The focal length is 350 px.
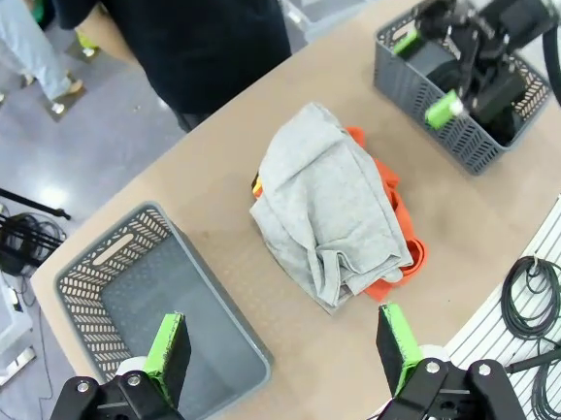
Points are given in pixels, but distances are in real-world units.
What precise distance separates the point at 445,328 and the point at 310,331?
0.22 meters

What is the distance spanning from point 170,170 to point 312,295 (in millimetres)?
346

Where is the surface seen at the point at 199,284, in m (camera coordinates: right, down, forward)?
(-0.134, 0.124, 0.566)

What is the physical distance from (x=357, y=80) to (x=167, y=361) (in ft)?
2.17

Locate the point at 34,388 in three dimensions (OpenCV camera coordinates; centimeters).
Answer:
(-129.7, 95.5, 136.5)

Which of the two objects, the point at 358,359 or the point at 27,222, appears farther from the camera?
the point at 27,222

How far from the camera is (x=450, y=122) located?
1.711 feet

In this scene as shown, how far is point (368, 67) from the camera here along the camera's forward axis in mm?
665

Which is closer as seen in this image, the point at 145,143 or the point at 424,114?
the point at 424,114

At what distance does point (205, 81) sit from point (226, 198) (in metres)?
0.29

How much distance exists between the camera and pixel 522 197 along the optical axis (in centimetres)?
55.2

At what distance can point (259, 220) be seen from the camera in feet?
1.71

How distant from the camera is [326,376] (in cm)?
50.4

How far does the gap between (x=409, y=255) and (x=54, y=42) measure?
2.91 meters

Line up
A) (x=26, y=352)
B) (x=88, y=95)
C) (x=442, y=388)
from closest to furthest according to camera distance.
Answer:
(x=442, y=388) → (x=26, y=352) → (x=88, y=95)

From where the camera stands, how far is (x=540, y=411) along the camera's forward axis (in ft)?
1.75

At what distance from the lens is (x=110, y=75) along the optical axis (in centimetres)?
191.1

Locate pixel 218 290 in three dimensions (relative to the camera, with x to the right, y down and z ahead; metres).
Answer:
(-0.084, 0.110, 0.469)

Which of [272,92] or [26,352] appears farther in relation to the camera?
[26,352]

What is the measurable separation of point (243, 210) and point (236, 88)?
0.33 metres

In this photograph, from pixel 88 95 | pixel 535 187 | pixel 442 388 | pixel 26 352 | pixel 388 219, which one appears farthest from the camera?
pixel 88 95

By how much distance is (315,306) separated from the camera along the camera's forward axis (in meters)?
0.54

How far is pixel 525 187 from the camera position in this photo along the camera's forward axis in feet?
1.82
